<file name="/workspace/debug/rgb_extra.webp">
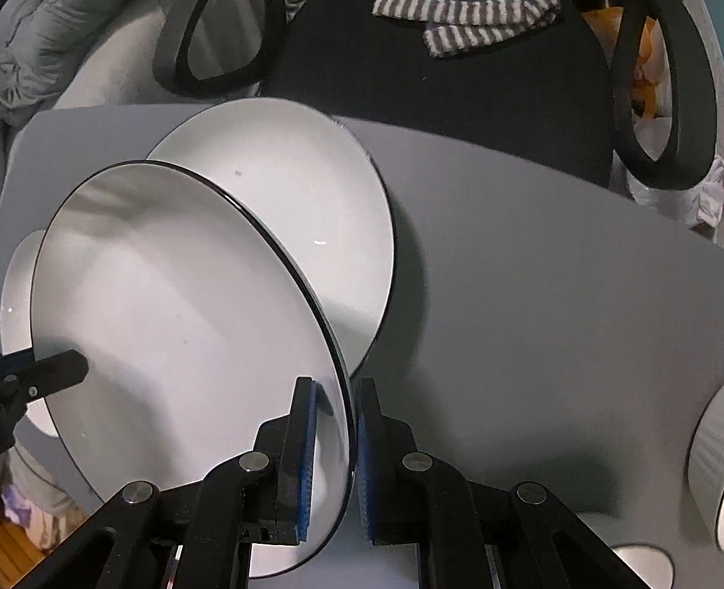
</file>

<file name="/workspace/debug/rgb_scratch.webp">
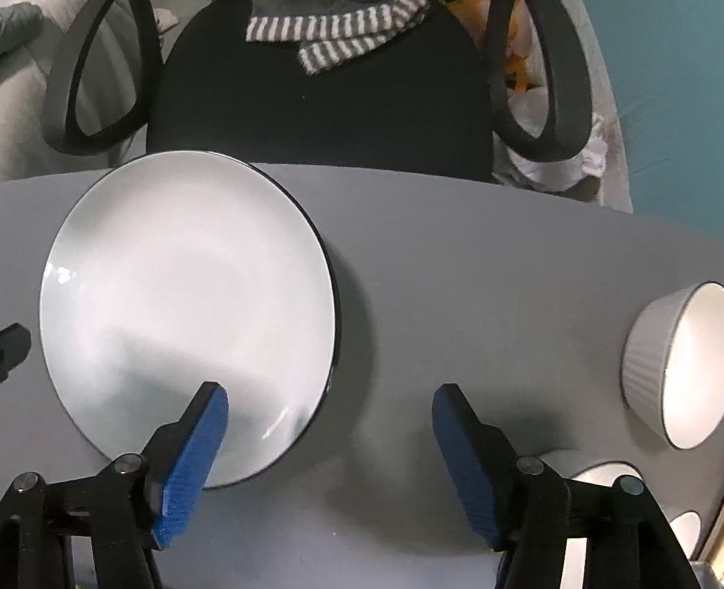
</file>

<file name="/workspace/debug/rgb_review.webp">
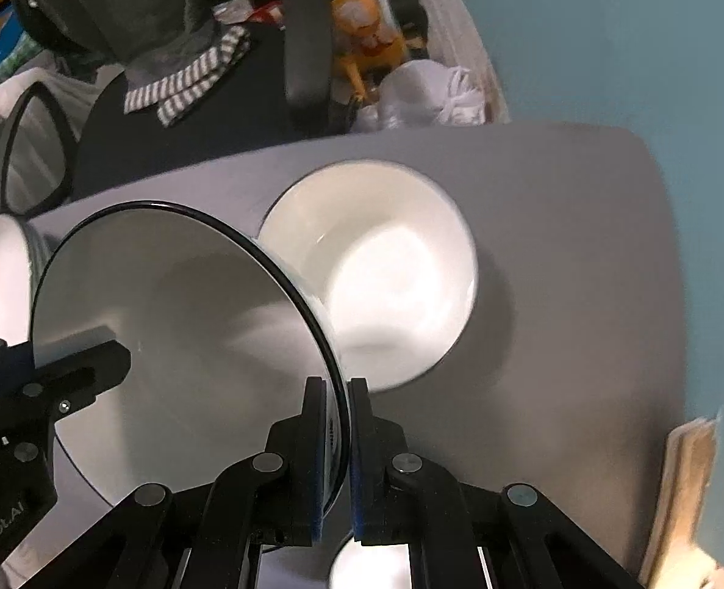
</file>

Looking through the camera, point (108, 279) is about 10.6 centimeters away.
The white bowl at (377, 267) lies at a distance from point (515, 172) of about 10.9 centimeters.
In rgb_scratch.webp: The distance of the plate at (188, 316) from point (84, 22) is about 40.7 centimeters.
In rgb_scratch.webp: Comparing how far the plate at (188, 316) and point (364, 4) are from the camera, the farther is point (364, 4).
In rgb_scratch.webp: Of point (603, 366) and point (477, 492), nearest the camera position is point (477, 492).
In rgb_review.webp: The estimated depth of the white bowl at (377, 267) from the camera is 21.6 centimeters.
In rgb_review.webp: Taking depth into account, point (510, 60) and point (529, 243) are 37.9 centimeters apart.
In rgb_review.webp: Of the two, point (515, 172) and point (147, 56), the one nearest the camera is point (515, 172).
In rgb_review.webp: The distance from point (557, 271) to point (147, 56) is 66.8 centimeters.
